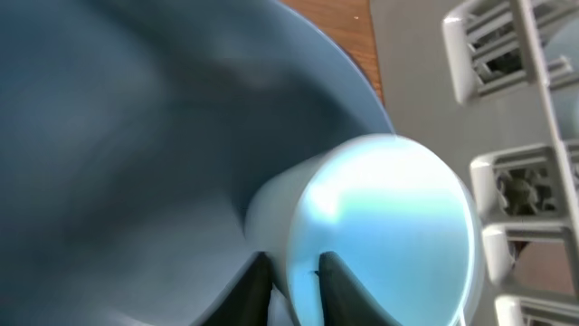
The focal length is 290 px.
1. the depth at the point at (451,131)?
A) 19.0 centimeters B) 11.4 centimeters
A) 19.0 centimeters
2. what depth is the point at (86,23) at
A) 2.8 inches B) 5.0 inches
B) 5.0 inches
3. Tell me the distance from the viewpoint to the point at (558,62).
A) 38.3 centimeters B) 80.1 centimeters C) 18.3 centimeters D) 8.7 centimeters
C) 18.3 centimeters
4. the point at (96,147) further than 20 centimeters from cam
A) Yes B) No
B) No
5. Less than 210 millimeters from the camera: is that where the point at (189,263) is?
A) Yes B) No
A) Yes
